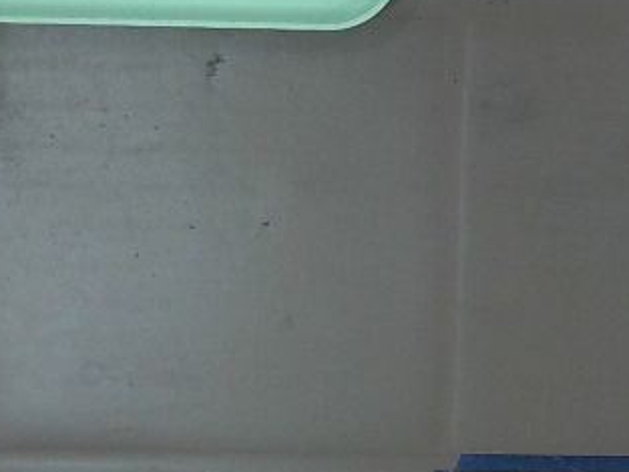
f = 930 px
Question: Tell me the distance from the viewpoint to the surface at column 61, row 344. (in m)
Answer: Close to 0.499m.

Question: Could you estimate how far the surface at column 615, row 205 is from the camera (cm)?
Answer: It's 45.0cm away.

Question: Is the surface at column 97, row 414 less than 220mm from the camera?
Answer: No

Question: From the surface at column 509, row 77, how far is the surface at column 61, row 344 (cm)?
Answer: Approximately 26.4cm.

